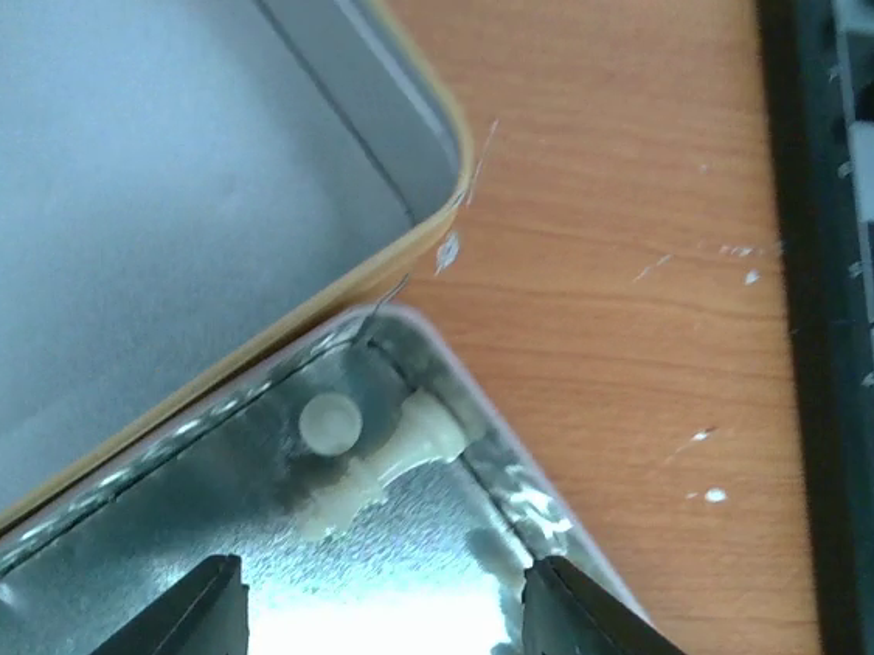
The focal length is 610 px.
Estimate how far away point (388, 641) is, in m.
0.16
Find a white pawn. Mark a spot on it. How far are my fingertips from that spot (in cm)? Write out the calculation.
Where the fingertips would meet: at (387, 596), depth: about 9.5 cm
White pawn: at (430, 435), depth: about 15.1 cm
Forward = object depth - fingertip depth = 15.1 - 9.5 = 5.6 cm
Right of the fingertips: about 1.2 cm
Down from the fingertips: about -2.0 cm
Distance = sqrt(forward^2 + right^2 + down^2) = sqrt(5.6^2 + 1.2^2 + (-2.0)^2) = 6.1 cm
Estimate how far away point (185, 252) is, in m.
0.17
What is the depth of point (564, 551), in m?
0.15
